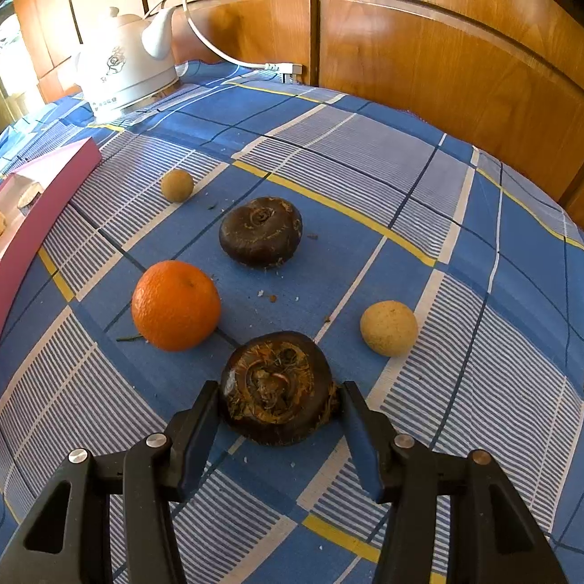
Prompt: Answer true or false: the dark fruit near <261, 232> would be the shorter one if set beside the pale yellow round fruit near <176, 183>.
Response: False

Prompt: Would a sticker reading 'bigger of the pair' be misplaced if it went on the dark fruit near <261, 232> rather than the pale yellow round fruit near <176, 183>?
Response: No

